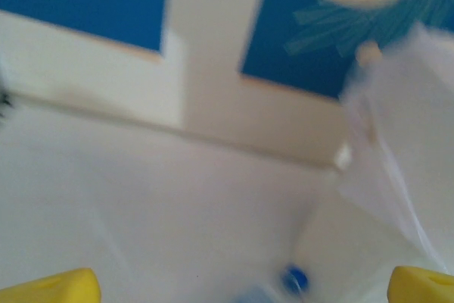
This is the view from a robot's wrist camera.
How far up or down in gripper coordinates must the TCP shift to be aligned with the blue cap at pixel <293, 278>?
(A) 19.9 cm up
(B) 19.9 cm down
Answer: (B)
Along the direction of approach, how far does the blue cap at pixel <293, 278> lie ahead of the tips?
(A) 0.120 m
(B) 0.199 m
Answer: (B)
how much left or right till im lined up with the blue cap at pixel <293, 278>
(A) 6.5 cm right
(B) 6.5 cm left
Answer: (A)
